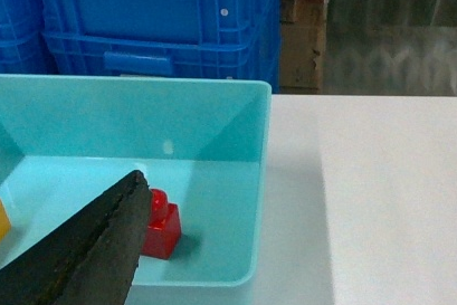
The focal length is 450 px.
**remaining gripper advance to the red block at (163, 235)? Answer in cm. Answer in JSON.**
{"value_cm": 18.1}

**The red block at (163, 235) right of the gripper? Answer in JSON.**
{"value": false}

